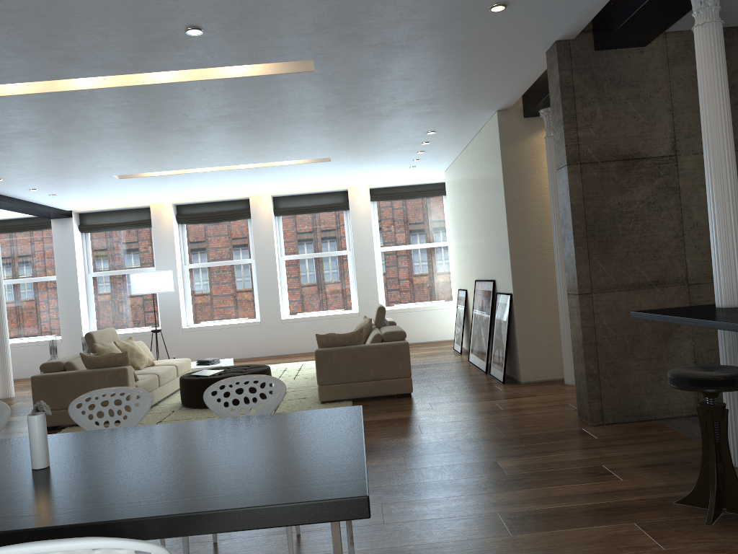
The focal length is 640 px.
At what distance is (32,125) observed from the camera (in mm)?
5988

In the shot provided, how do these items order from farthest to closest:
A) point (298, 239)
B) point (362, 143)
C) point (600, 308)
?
point (298, 239)
point (362, 143)
point (600, 308)

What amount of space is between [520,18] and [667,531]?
3340mm

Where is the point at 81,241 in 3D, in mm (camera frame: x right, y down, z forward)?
(-5451, -675, 12101)

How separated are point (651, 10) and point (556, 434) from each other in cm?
304

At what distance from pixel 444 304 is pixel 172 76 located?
778cm

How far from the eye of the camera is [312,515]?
165cm

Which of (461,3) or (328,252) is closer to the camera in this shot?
(461,3)

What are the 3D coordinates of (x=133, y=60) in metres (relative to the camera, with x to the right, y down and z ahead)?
(-1.69, -1.55, 4.60)

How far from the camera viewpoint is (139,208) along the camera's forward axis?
12099 millimetres

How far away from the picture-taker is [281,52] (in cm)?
469

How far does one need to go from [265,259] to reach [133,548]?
35.3 ft

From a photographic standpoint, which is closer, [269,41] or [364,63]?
[269,41]

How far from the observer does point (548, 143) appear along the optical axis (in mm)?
6702

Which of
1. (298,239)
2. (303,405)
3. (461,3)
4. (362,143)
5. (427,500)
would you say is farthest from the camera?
(298,239)

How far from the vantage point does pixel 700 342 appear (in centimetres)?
497

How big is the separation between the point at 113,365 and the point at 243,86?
334cm

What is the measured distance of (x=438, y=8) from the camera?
13.6ft

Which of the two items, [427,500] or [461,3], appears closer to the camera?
[427,500]

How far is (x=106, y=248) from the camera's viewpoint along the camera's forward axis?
480 inches

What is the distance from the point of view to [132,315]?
479 inches

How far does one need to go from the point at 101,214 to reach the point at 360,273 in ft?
16.6

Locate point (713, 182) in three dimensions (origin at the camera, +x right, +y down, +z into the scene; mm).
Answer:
(2022, -551, 3747)
